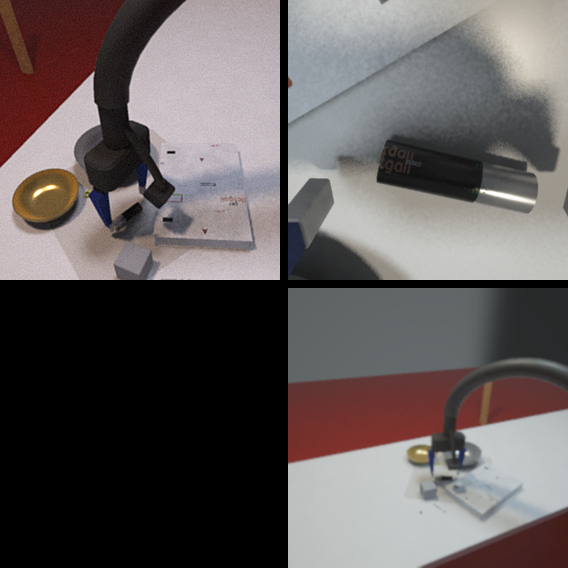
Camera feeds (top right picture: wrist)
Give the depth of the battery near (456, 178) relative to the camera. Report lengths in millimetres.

roughly 110 millimetres

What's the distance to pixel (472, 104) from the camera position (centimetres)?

roughly 11.3 centimetres

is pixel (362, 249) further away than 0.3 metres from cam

no

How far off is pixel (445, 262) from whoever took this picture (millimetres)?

roughly 157 millimetres

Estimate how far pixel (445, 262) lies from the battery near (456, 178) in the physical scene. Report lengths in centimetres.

roughly 7.2 centimetres

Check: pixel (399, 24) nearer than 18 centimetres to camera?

yes

